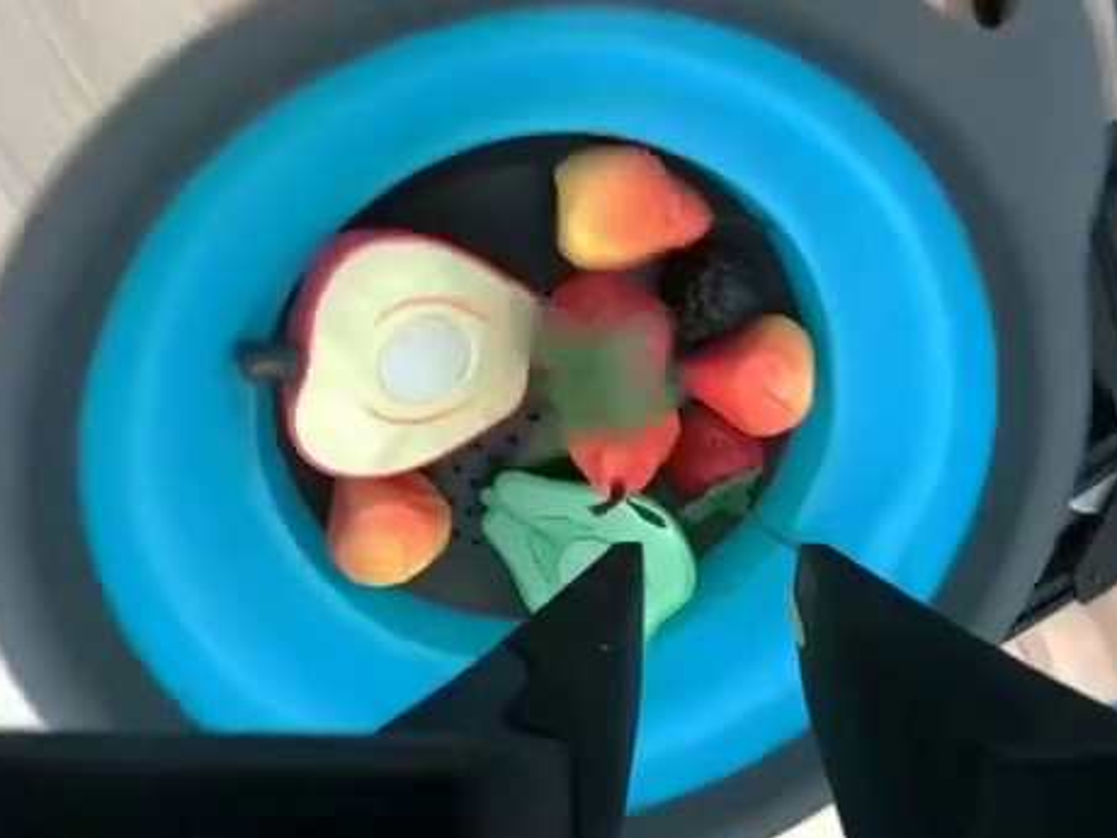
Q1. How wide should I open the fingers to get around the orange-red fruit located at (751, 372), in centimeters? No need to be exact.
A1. roughly 3 cm

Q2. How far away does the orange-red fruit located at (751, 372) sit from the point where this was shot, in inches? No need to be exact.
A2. Close to 8 in.

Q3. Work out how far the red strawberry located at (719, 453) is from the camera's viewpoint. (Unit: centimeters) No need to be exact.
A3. Close to 22 cm.

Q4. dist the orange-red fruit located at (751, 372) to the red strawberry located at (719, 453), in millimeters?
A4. Around 26 mm, point to point.

